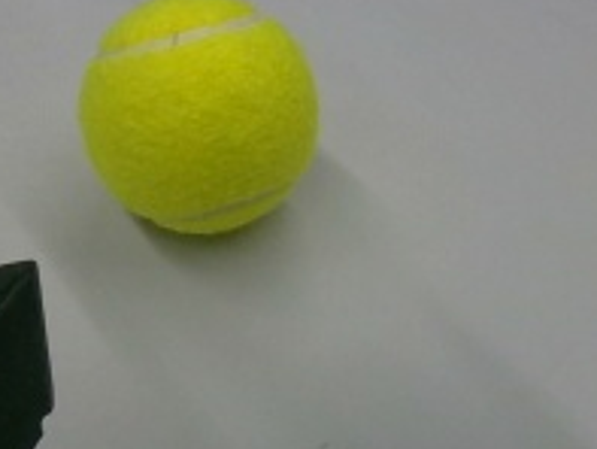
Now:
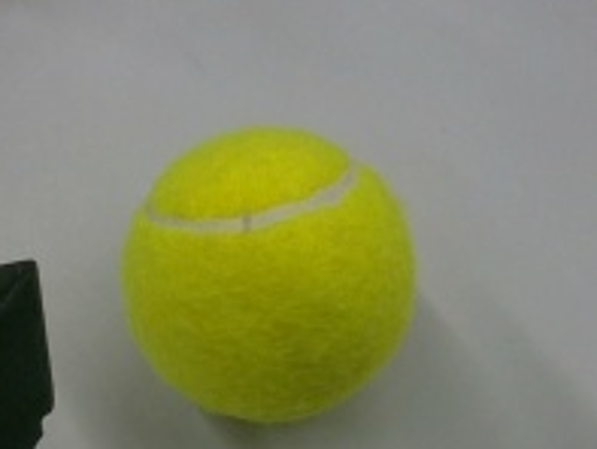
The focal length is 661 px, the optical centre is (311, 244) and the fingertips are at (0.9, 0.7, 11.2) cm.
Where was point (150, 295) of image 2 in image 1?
[101, 109]
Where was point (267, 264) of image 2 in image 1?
[192, 67]
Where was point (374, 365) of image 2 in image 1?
[287, 162]
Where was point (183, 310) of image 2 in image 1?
[128, 113]
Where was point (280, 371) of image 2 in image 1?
[210, 156]
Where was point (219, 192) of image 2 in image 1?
[153, 22]
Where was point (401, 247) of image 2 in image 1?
[301, 69]
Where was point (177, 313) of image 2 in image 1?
[124, 117]
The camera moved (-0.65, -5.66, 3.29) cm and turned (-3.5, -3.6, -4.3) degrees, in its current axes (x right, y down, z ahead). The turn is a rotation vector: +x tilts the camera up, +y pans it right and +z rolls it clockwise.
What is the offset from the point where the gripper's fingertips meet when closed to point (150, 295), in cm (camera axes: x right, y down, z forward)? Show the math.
Same point in image 1: (101, 109)
Lens distortion: small
With the camera's turn undone = (101, 109) rotated by (3.5, 3.6, 4.3) degrees = (155, 55)
Disparity in y = 55 - 295 = -240 px
Pixels from centre = 55 - 244 = -189 px
Depth = (focal length * move down - pixels from centre * move ahead) / disparity = (661 * (-5.66) - (-189) * 3.29) / (-240) = (-3741.26 - (-621.81)) / (-240) = -3119.45 / (-240) = 13.0 cm
Right of the camera = (x - centre x) * depth / focal length = (150 - 311) * 13.0 / 661 = -3.2 cm
Down from the camera = (y - centre y) * depth / focal length = (295 - 244) * 13.0 / 661 = 1.0 cm
From the fingertips = (right, down, depth) - fingertips = (-3.2, 1.0, 13.0) - (0.9, 0.7, 11.2) = (-4.1, 0.3, 1.8) cm
Between the fingers? no
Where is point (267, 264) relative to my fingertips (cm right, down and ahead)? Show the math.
Same point in image 1: (192, 67)
Lens distortion: small
With the camera's turn undone = (192, 67) rotated by (3.5, 3.6, 4.3) degrees = (248, 18)
Disparity in y = 18 - 264 = -246 px
Pixels from centre = 18 - 244 = -226 px
Depth = (focal length * move down - pixels from centre * move ahead) / disparity = (661 * (-5.66) - (-226) * 3.29) / (-246) = (-3741.26 - (-743.54)) / (-246) = -2997.72 / (-246) = 12.2 cm
Right of the camera = (x - centre x) * depth / focal length = (267 - 311) * 12.2 / 661 = -0.8 cm
Down from the camera = (y - centre y) * depth / focal length = (264 - 244) * 12.2 / 661 = 0.4 cm
From the fingertips = (right, down, depth) - fingertips = (-0.8, 0.4, 12.2) - (0.9, 0.7, 11.2) = (-1.7, -0.3, 1.0) cm
Between the fingers? maybe
